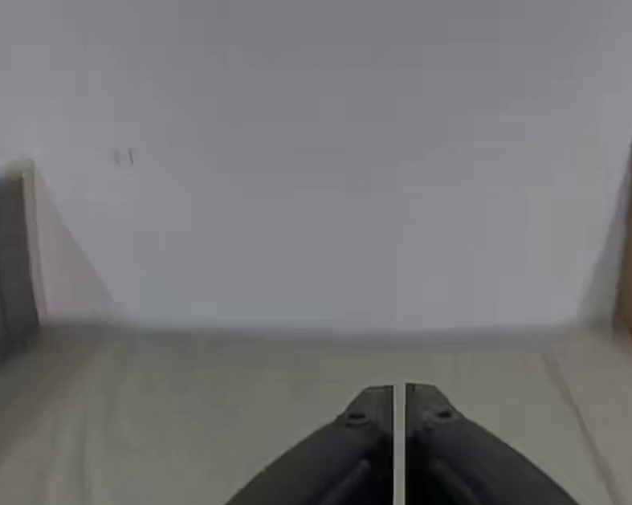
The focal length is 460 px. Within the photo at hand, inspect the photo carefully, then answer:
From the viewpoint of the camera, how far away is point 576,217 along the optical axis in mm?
1014

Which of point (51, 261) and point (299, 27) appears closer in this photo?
point (299, 27)

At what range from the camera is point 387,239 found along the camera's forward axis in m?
1.035

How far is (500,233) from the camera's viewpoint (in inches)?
40.44

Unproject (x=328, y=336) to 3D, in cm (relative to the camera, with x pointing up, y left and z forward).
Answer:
(-19.7, -2.7, 106.0)

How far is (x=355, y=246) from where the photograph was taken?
104.1 centimetres

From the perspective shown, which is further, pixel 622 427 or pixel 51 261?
pixel 51 261

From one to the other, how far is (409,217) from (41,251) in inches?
36.73

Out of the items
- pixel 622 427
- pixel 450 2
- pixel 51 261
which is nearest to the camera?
pixel 622 427

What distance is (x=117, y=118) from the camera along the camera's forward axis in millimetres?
981

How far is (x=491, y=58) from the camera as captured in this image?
0.922 meters

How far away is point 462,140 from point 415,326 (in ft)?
1.511

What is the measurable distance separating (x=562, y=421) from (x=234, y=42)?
1.001m

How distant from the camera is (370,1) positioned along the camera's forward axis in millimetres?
900

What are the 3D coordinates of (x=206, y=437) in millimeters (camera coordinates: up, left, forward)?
(-290, 178, 681)

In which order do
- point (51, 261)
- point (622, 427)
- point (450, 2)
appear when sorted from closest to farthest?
point (622, 427), point (450, 2), point (51, 261)

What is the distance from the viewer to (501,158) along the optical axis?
983 millimetres

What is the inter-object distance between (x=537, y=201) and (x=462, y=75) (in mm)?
357

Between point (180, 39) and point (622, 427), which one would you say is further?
point (180, 39)

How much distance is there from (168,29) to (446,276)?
87.0 cm

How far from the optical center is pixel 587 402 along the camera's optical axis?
2.346ft

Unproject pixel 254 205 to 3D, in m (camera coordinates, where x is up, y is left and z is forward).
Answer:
(0.104, 0.140, 1.024)

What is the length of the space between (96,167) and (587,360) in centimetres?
120.7
